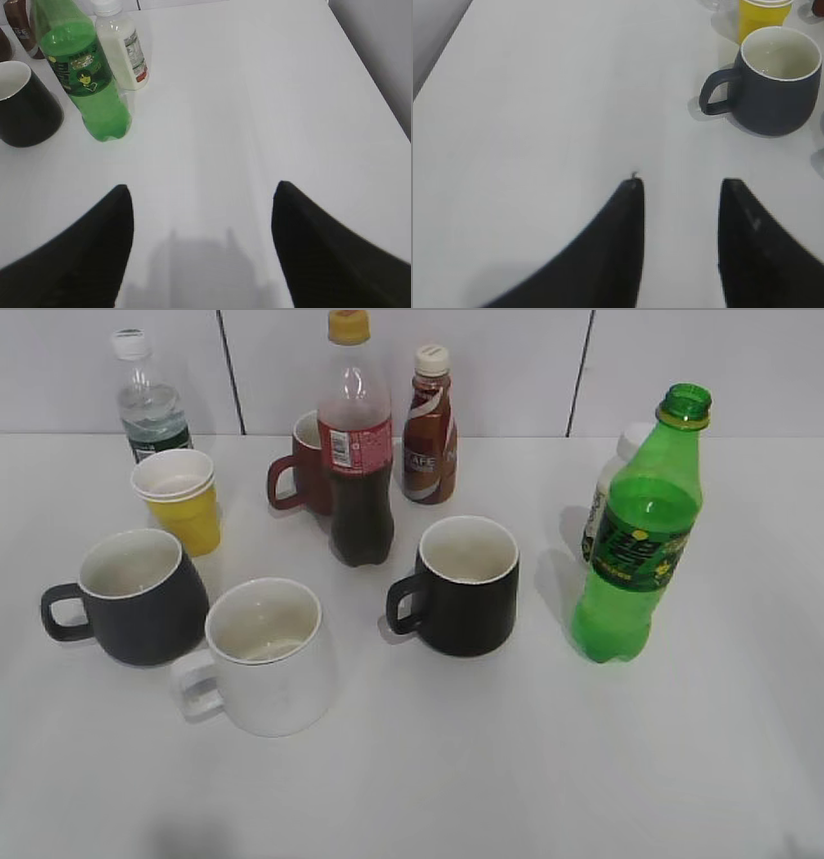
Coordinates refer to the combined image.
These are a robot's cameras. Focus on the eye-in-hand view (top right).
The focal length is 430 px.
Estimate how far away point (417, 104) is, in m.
0.47
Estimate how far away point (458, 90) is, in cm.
48.3
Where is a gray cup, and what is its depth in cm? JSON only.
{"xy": [777, 79], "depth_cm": 38.4}
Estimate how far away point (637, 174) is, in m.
0.41
